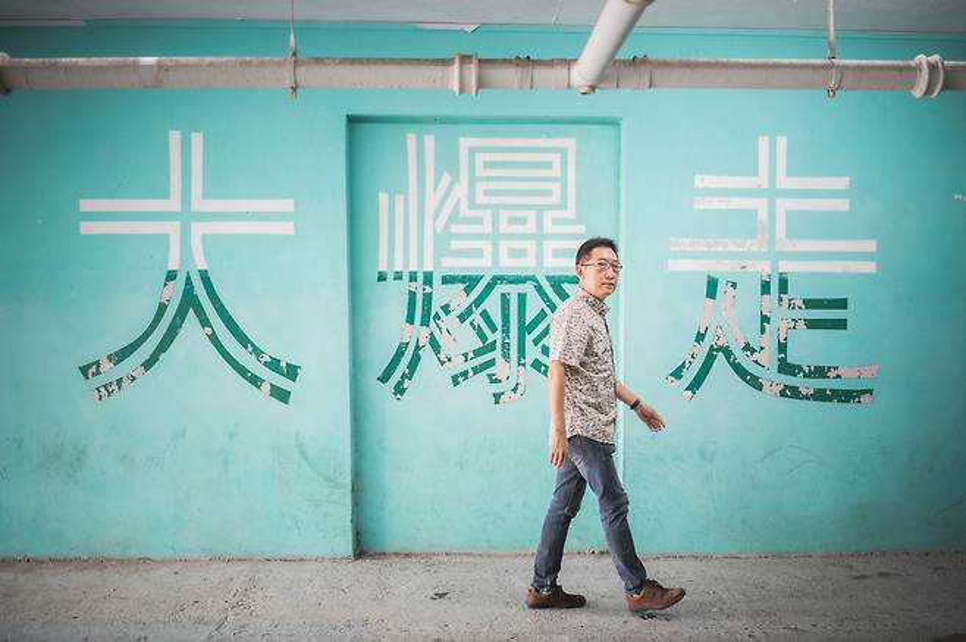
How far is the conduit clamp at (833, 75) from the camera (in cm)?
318.9
